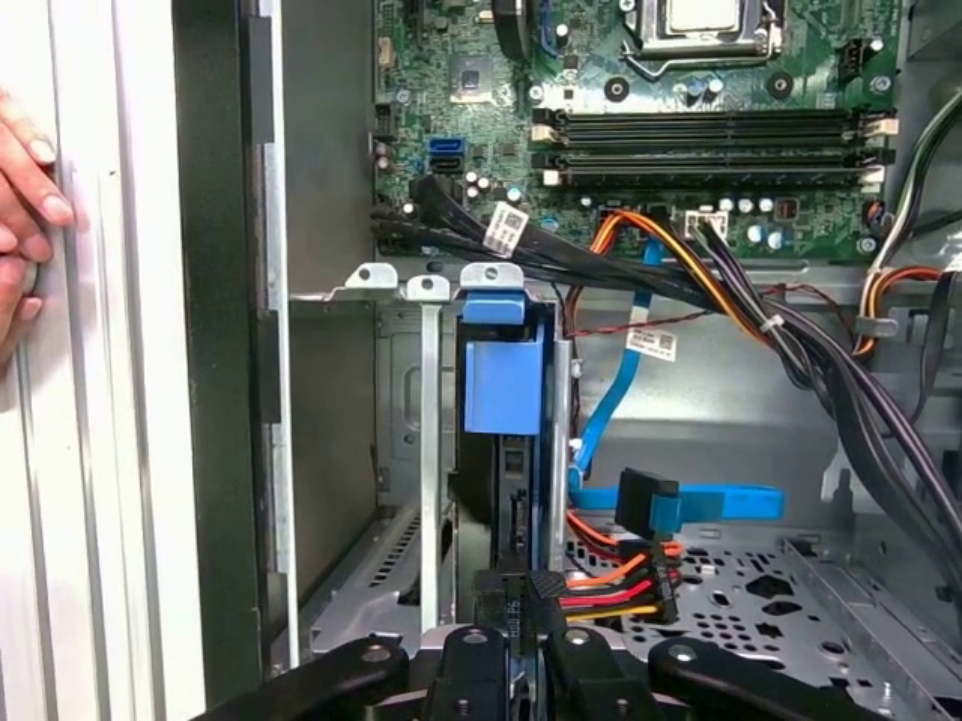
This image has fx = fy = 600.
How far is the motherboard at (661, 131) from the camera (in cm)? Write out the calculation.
Physical span ≈ 24.0 cm
Endpoints: (373, 131), (896, 131)
Apparent span = 896 - 373 = 523 px
Depth = focal length * physical span / apparent span = 600 * 24.0 / 523 = 27.5 cm
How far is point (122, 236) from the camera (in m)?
0.353
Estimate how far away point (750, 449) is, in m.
0.317
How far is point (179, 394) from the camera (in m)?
0.360
